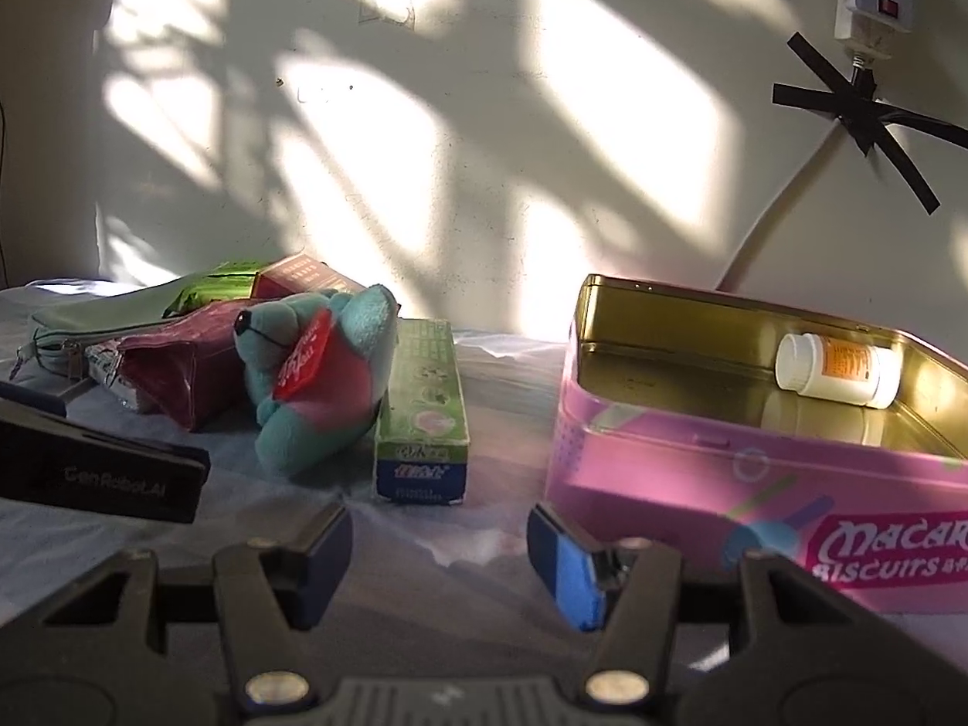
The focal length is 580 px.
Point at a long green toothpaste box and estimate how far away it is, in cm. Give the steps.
Pixel: (422, 425)
Edge pixels: (381, 410), (465, 412)
Apparent size = √((465 − 381)² + (412 − 410)²) = 84 px
True size ≈ 3.8 cm
Distance from the camera = focal length × true size / apparent size = 580 × 3.8 / 84 = 26.2 cm
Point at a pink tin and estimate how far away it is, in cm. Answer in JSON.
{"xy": [915, 506], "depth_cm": 15.5}
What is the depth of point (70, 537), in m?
0.197
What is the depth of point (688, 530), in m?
0.182
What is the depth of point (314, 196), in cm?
52.9
